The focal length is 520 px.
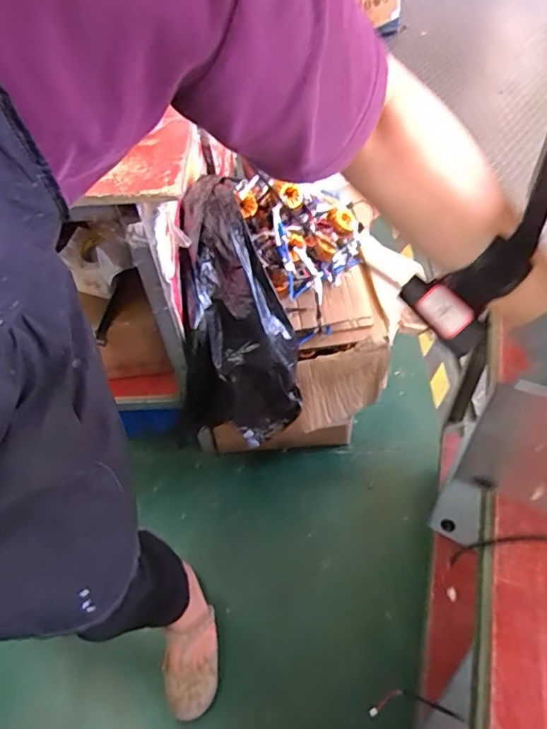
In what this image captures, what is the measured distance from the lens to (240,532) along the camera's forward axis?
1.19 meters

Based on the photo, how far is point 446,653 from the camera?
0.85 m

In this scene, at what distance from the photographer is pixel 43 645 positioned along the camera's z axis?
1085mm

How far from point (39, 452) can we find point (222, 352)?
0.57 m

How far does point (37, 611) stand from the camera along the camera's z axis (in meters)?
0.56

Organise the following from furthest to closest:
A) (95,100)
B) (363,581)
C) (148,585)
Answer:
(363,581) → (148,585) → (95,100)

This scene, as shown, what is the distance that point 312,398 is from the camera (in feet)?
3.58

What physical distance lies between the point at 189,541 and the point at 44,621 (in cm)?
60.1

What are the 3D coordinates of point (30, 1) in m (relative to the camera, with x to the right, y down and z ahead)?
(-0.075, -0.112, 0.161)

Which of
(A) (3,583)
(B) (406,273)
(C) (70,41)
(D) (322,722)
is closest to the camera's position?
(C) (70,41)

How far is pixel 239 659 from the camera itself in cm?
105.3

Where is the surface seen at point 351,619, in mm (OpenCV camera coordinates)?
(158, 518, 1062)

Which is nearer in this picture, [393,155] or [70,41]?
[70,41]

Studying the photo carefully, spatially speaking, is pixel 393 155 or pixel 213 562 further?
pixel 213 562

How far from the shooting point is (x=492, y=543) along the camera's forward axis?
0.59 meters

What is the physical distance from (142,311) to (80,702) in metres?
0.78

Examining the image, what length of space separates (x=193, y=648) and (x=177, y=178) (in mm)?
855

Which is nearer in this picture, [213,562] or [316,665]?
[316,665]

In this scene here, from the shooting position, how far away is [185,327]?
0.94 metres

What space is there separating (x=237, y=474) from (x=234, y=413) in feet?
1.00

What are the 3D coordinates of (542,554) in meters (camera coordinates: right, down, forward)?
(0.299, 0.211, 0.582)

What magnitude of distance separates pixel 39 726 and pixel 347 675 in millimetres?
597

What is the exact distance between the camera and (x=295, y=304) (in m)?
1.09
